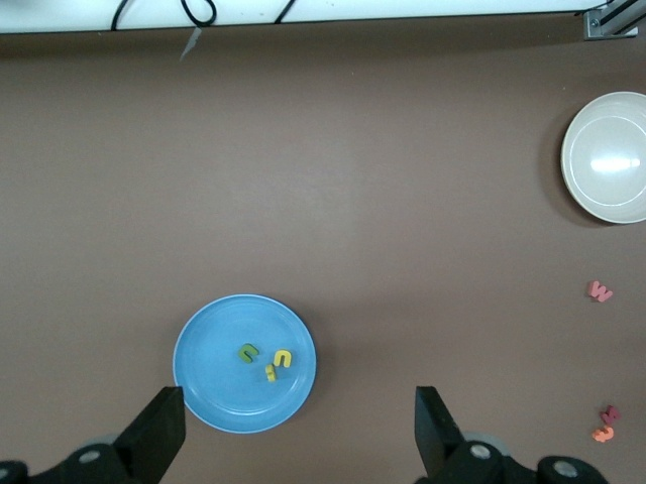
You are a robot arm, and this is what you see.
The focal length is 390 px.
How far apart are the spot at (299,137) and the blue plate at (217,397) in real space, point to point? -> Around 394 millimetres
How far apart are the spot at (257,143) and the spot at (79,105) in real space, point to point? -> Around 255 millimetres
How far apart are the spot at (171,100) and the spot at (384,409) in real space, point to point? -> Around 551 millimetres
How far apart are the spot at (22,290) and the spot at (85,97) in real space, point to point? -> Around 287 millimetres
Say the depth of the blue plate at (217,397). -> Around 559 millimetres
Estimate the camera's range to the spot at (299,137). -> Around 570 millimetres
